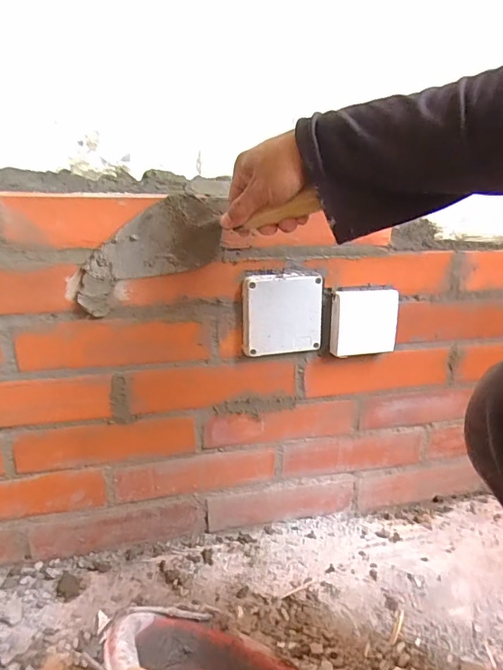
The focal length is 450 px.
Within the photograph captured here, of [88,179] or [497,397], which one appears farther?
[88,179]

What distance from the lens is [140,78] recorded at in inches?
17.95

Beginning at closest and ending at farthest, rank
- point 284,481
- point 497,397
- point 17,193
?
1. point 497,397
2. point 17,193
3. point 284,481

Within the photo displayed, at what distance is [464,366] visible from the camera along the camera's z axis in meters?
0.68

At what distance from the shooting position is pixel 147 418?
0.58 metres

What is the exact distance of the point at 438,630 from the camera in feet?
1.72

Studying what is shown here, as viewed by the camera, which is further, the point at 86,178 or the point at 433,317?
the point at 433,317

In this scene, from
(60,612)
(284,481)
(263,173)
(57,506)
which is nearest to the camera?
(263,173)

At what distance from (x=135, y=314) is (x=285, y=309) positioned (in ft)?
0.61

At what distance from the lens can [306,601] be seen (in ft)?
1.82

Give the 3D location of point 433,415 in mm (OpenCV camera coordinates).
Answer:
(285, 126, 701)

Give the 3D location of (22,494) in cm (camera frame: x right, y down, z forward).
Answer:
(-29.6, 20.7, 57.9)

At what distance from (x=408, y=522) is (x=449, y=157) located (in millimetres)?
562

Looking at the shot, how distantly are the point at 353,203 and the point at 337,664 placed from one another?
18.63 inches

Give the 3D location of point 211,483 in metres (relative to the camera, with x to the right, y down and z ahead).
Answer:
(-0.057, 0.214, 0.644)

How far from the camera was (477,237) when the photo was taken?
677 millimetres

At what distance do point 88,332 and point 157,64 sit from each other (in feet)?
0.98

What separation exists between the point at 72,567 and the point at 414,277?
2.021 ft

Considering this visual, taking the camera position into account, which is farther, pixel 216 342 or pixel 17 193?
pixel 216 342

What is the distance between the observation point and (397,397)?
67.4 cm

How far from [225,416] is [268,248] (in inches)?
9.22

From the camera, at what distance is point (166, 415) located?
59.0 centimetres

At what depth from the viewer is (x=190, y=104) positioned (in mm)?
475
